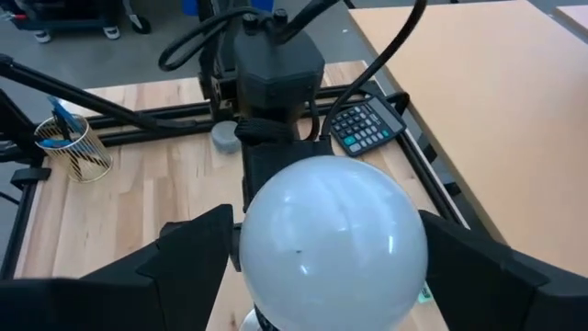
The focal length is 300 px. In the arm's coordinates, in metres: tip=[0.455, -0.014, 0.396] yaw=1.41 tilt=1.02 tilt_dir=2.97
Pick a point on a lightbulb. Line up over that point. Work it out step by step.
Lightbulb: at (332, 241)
Going straight down, the gripper lands at: (324, 217)
Gap right in the picture ≈ 0.000 m
Gap up in the picture ≈ -0.017 m
Picture right, in the arm's axes = (cos(yaw), sin(yaw)) = (cos(1.41), sin(1.41)) = (0.160, 0.987)
Picture up, in the arm's axes = (-sin(yaw), cos(yaw)) = (-0.987, 0.160)
Move = gap right × picture right + gap up × picture up = 0.000 × (0.160, 0.987) + (-0.017) × (-0.987, 0.160) = (0.017, -0.003) m
New position = tip + move = (0.455, -0.014) + (0.017, -0.003) = (0.472, -0.017) m
Distance to move = √(0.017² + (-0.003)²) = 0.017 m
Lined up already (within 0.02 m)? 0.017 < 0.02, so yes
